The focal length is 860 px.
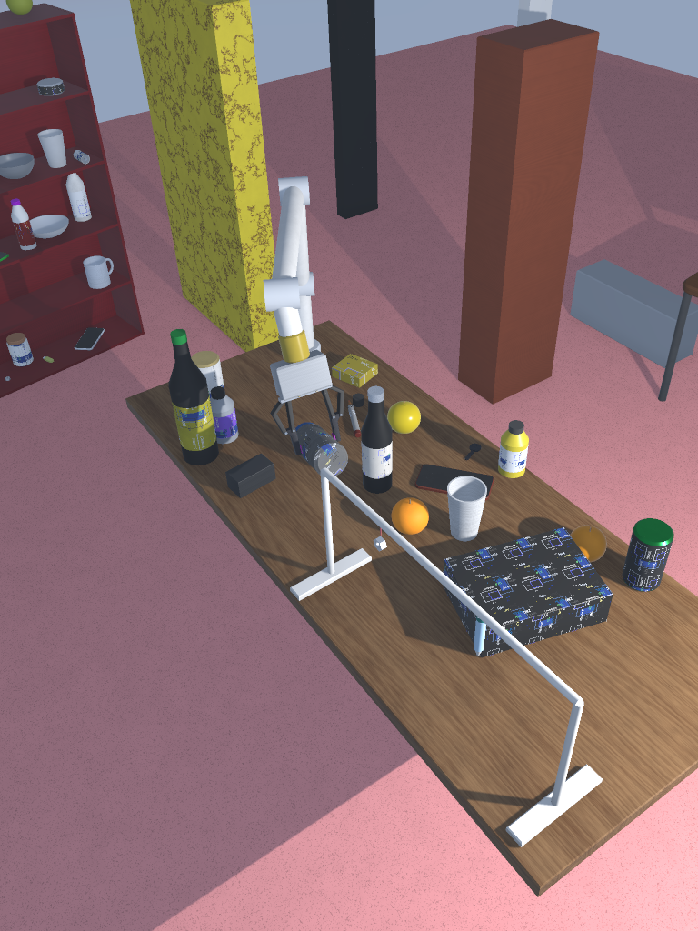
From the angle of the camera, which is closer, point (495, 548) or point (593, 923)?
point (495, 548)

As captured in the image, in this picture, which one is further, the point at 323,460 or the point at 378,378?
the point at 378,378

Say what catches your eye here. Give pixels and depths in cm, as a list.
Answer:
- marker (479, 635): 120.1 cm
- cup (464, 511): 156.4 cm

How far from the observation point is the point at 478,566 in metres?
1.48

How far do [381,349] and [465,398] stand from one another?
0.45 metres

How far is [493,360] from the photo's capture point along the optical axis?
2.98 meters

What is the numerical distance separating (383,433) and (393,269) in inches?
94.22

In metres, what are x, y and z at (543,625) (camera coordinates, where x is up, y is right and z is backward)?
(-0.261, 0.320, -1.417)

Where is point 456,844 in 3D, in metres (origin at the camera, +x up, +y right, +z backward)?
(-0.826, 0.235, -1.886)

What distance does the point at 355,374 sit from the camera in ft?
6.59

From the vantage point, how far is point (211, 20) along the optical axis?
8.457 feet

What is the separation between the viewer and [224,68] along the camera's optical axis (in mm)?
2664

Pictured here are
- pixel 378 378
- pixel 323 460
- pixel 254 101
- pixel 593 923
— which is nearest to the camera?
pixel 323 460

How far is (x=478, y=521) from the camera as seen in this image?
5.246 ft

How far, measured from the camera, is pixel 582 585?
1.44 m

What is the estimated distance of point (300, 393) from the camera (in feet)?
5.10

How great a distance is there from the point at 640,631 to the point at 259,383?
103.2cm

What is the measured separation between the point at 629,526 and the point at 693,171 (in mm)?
2830
